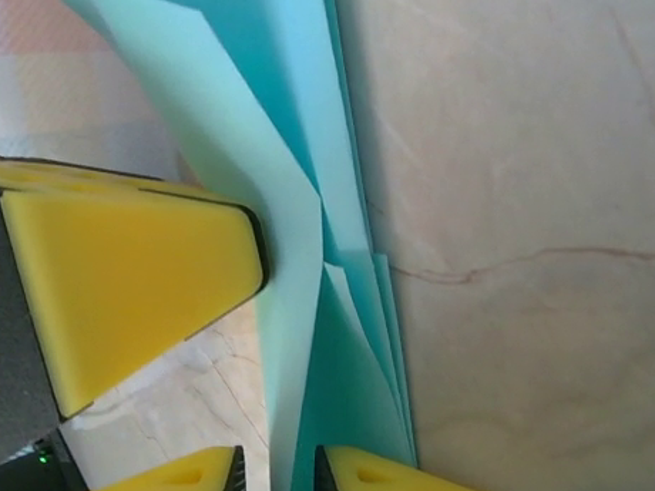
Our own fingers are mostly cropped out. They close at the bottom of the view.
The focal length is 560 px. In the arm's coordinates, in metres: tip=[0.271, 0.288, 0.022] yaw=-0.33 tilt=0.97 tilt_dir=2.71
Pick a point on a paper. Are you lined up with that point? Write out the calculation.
Paper: at (210, 6)
Where the gripper would land if lowered vertically: (308, 460)
Offset right in the picture: about -0.027 m
Offset up in the picture: about 0.073 m
Picture right, in the arm's axes = (cos(yaw), sin(yaw)) = (cos(-0.33), sin(-0.33)) = (0.946, -0.324)
Picture up, in the arm's axes = (-sin(yaw), cos(yaw)) = (0.324, 0.946)
Move = offset right * picture right + offset up * picture up = -0.027 * (0.946, -0.324) + 0.073 * (0.324, 0.946) = (-0.002, 0.078) m
New position = tip + move = (0.271, 0.288) + (-0.002, 0.078) = (0.269, 0.366) m
Distance to move = sqrt((-0.002)^2 + 0.078^2) = 0.078 m
Lined up (within 0.02 m)? 0.078 >= 0.02, so no
